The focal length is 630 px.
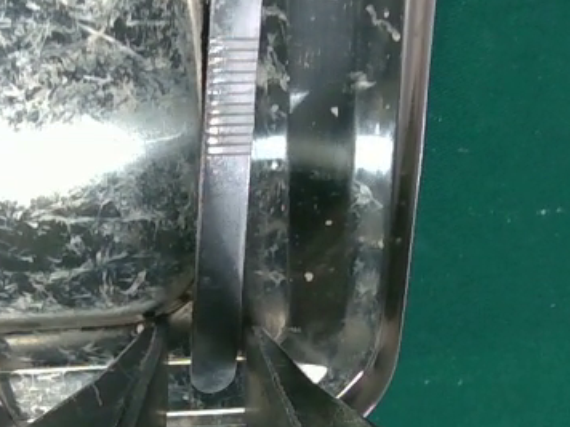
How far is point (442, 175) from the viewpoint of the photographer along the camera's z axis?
134 millimetres

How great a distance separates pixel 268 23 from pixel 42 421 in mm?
78

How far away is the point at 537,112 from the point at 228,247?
0.07m

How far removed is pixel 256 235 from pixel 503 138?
0.174 feet

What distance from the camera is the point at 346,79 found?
0.12 meters

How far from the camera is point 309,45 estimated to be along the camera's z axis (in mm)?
119

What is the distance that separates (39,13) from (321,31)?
0.166ft

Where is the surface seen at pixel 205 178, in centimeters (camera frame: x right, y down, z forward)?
(-1.6, -0.7, 12.5)

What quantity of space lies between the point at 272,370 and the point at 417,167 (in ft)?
0.16

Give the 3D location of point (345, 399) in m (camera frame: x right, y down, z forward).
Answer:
(0.014, 0.045, 0.152)

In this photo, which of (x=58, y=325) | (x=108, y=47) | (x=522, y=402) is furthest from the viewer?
(x=522, y=402)

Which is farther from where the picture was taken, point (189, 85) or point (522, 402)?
point (522, 402)

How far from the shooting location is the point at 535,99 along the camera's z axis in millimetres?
129

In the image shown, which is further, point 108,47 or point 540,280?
point 540,280

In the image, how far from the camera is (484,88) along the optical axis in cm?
12.8

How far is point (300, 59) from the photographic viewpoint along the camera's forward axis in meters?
0.12

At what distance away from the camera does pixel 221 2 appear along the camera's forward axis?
113 millimetres

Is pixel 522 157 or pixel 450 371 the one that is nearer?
pixel 522 157

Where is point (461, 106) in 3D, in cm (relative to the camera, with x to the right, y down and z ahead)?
(3.4, -2.0, 12.9)

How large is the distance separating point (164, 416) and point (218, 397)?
0.060 ft

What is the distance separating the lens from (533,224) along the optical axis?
14.2 centimetres

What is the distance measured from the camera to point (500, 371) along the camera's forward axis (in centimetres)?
15.8

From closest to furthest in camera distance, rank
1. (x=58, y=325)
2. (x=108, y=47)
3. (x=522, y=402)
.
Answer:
(x=108, y=47) < (x=58, y=325) < (x=522, y=402)
